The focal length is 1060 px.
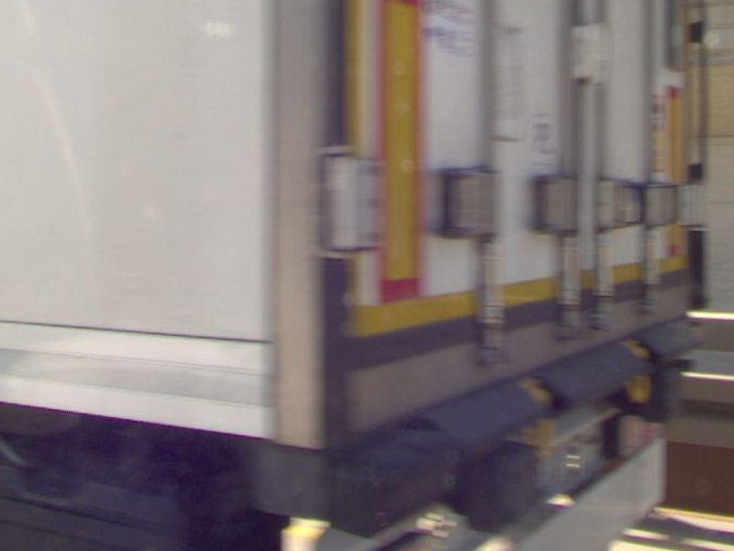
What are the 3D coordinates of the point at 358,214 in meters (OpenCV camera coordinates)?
(-0.01, -0.09, 1.56)

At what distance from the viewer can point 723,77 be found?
118 inches

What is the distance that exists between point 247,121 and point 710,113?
1869 millimetres

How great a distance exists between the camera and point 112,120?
1928mm

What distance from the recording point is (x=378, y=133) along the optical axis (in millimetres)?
1468

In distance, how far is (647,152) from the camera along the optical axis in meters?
2.42

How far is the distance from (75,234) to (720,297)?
203 centimetres

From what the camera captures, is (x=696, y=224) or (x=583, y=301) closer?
(x=583, y=301)

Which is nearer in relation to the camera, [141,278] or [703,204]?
[141,278]

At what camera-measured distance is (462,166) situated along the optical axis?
1.60 metres

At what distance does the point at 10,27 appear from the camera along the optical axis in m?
2.05

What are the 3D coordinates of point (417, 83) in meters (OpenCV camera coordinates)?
(0.08, -0.29, 1.64)

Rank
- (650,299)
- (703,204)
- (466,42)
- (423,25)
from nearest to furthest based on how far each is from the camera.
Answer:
(423,25) < (466,42) < (650,299) < (703,204)

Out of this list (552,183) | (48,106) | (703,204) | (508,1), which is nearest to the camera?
(508,1)

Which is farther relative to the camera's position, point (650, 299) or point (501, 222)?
point (650, 299)

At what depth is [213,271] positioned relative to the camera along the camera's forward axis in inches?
68.4

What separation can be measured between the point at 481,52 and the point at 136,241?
0.73 metres

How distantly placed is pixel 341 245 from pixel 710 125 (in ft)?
6.08

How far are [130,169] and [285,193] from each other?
0.42m

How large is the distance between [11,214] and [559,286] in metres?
1.07

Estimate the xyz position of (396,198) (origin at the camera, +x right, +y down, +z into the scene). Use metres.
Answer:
(0.04, -0.11, 1.53)

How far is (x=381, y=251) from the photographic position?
1.51 m

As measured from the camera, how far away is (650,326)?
8.30 feet
